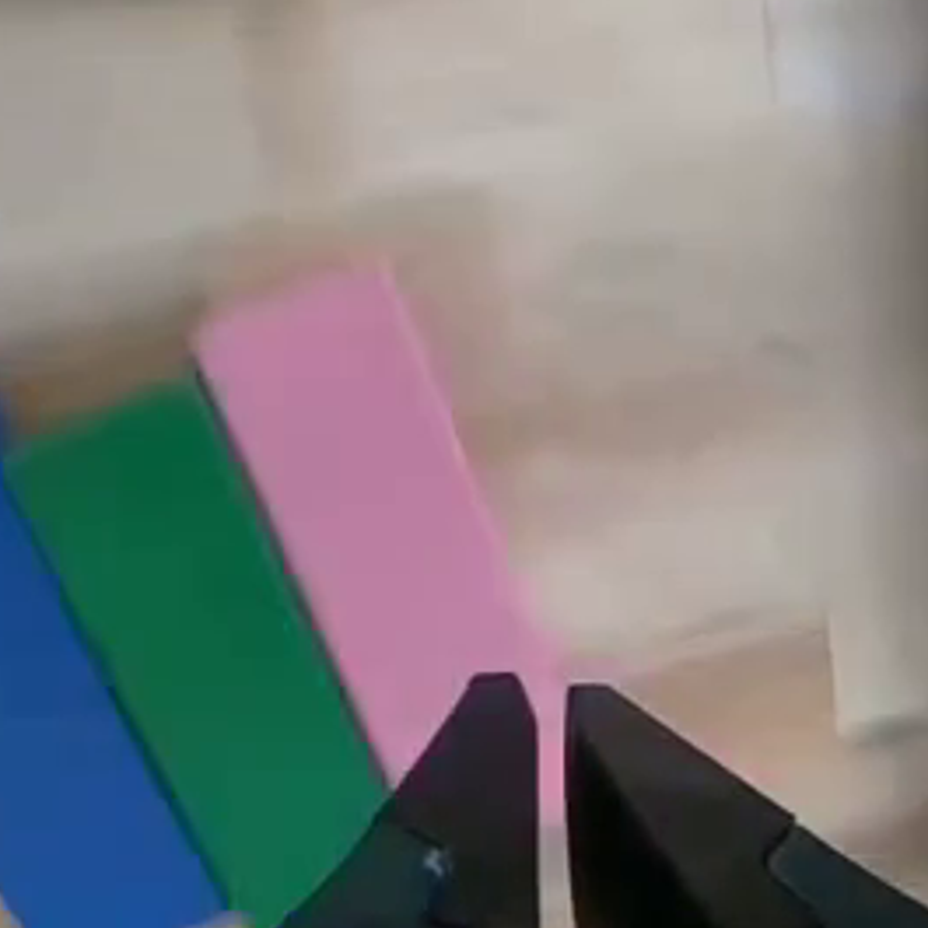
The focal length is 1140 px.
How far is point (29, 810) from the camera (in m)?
0.142
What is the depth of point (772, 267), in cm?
15.1
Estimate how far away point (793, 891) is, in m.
0.066
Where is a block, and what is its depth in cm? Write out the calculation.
Position in the image: (208, 660)
Edges: (118, 699), (302, 613)
Apparent size = √((302 - 118)² + (699 - 613)²) = 203 px
Physical size ≈ 2.5 cm
Depth = focal length · physical size / apparent size = 1140 · 2.5 / 203 = 14.0 cm
